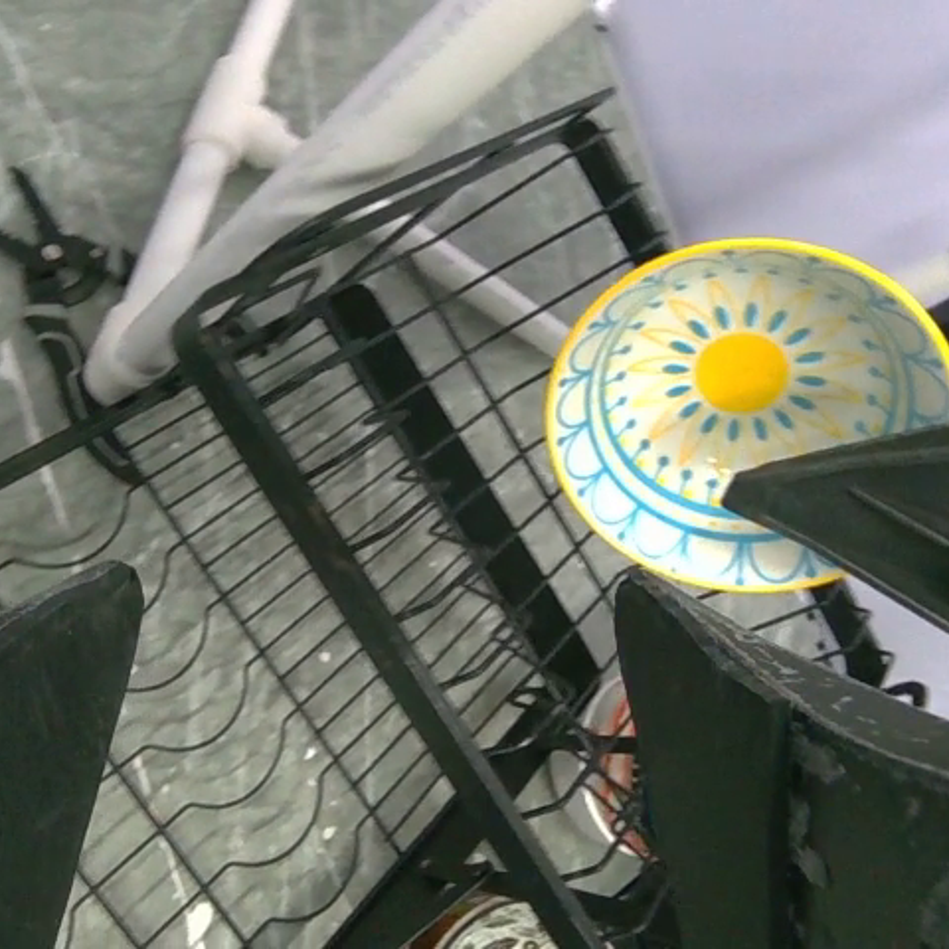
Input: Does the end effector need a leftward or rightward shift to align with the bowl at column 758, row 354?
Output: right
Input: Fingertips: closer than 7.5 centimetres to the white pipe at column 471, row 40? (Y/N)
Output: N
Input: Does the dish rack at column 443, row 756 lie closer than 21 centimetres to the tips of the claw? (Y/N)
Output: Y
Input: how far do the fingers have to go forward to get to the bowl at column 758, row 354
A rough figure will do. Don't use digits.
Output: twelve centimetres
